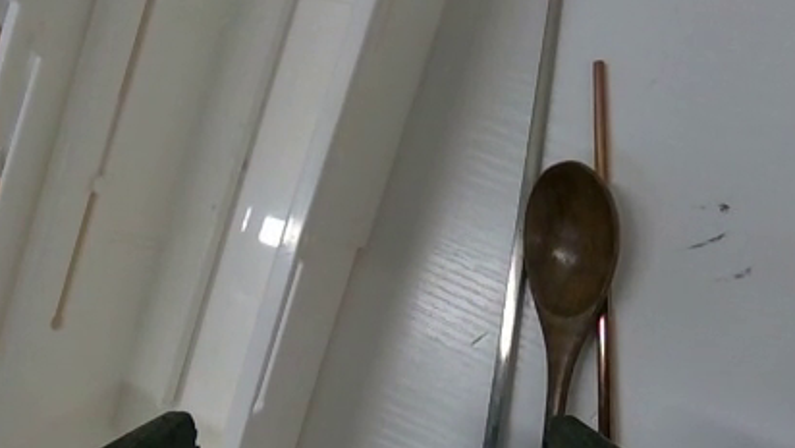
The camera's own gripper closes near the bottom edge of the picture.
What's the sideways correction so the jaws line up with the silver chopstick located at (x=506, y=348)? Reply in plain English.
Should be 4 cm right.
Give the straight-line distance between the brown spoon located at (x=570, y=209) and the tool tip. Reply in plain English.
Around 12 cm, I'd say.
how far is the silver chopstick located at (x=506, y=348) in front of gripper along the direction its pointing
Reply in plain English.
Roughly 8 cm.
